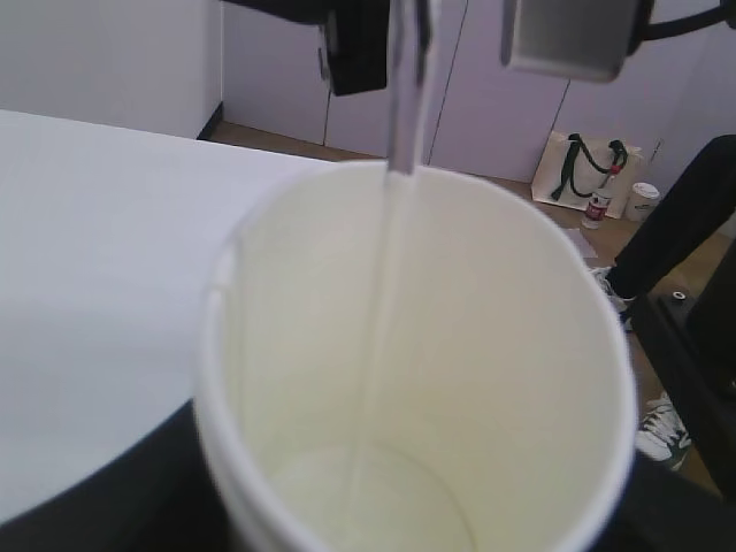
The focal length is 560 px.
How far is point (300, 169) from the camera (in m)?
0.468
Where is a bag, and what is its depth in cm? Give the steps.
Pixel: (573, 167)
Edge pixels: (539, 162), (632, 182)
Apparent span = sqrt((632 - 539)**2 + (182 - 162)**2) = 95 px
Physical span ~ 33.3 cm
Distance from the camera = focal length * physical span / apparent span = 560 * 33.3 / 95 = 196.3 cm
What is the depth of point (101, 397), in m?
0.262
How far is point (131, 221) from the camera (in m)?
0.372
